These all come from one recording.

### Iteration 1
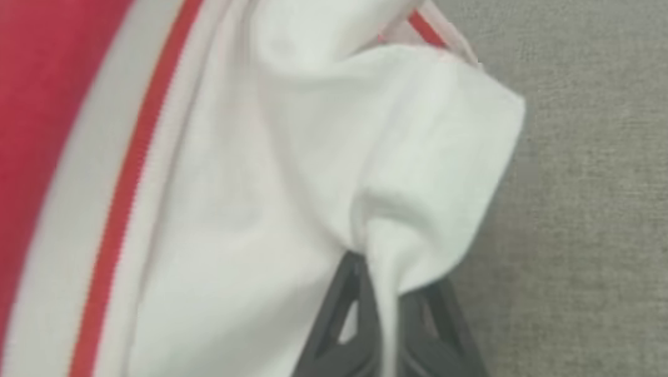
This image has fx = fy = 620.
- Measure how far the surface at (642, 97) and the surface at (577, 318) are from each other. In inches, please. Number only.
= 3.4
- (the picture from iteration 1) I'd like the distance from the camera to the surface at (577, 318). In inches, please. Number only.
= 5.2

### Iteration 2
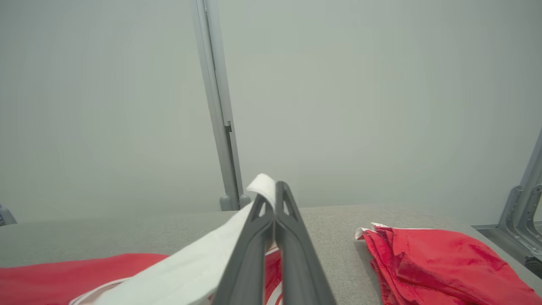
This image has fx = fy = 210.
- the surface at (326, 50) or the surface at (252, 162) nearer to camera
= surface at (326, 50)

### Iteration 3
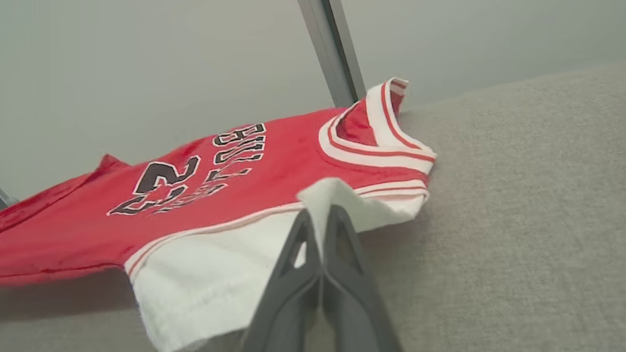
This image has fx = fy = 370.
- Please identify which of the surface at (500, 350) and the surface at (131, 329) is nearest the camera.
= surface at (500, 350)

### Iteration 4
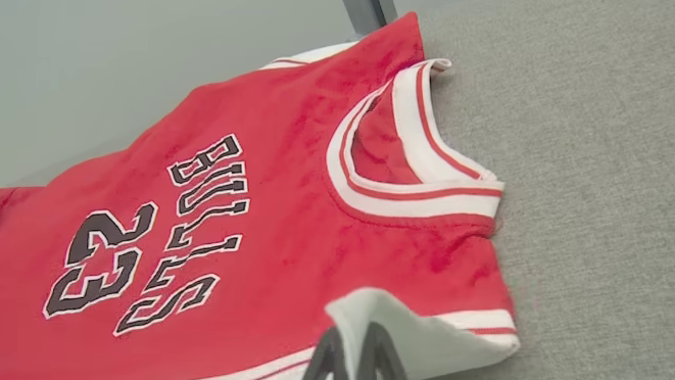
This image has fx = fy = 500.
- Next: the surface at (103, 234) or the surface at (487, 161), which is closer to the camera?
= surface at (487, 161)
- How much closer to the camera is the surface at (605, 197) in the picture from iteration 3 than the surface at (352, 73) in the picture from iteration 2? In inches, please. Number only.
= 15.7

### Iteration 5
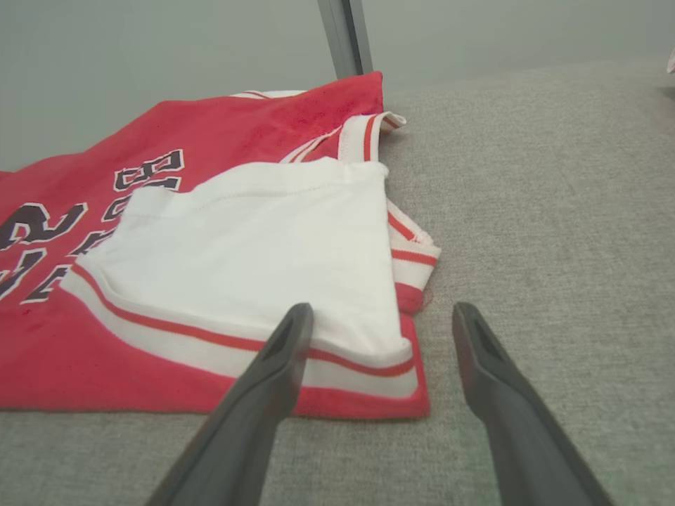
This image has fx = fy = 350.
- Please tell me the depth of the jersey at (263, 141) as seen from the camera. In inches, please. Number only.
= 9.0

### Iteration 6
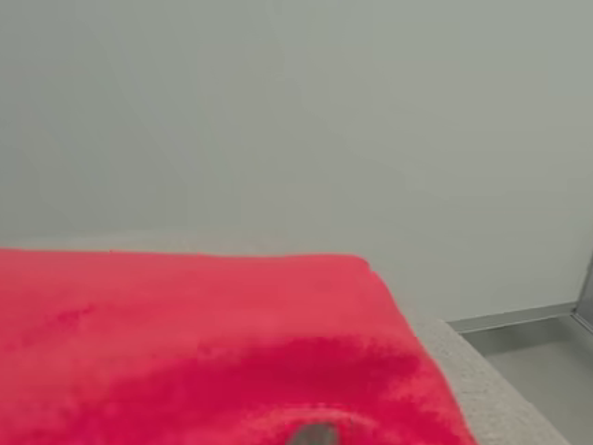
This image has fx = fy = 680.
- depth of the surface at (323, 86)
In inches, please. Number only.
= 23.3
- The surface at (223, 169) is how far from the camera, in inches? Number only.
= 23.4
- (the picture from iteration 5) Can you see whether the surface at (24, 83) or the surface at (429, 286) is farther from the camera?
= surface at (24, 83)
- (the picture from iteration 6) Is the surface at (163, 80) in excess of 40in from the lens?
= No.
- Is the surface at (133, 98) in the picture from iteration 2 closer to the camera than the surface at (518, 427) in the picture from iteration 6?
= No.
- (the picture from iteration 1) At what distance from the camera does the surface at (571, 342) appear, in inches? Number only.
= 5.0
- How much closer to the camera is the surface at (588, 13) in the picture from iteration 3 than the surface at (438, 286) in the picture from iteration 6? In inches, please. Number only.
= 6.7
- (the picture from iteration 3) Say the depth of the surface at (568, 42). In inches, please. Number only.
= 23.1
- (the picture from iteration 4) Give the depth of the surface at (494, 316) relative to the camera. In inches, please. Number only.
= 7.4
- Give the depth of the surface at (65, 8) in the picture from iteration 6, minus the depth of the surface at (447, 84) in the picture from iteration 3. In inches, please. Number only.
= -5.7
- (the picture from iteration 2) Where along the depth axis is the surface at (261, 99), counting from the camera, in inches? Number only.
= 24.9
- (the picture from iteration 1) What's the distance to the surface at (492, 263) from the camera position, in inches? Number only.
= 5.8
